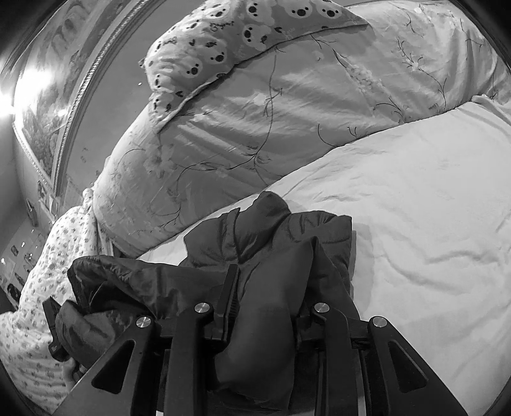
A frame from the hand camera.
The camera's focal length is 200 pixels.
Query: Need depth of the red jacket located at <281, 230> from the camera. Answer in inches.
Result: 14.0 in
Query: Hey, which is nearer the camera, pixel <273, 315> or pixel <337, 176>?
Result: pixel <273, 315>
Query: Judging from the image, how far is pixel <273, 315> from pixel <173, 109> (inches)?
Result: 18.9 in
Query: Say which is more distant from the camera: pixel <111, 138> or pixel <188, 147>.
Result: pixel <111, 138>
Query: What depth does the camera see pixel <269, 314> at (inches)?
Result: 3.0 in
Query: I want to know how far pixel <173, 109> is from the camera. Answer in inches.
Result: 15.2 in
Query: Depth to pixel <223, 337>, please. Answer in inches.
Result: 2.6 in
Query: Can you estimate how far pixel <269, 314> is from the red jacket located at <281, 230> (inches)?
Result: 11.2 in
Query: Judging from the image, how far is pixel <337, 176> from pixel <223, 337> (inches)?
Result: 14.6 in
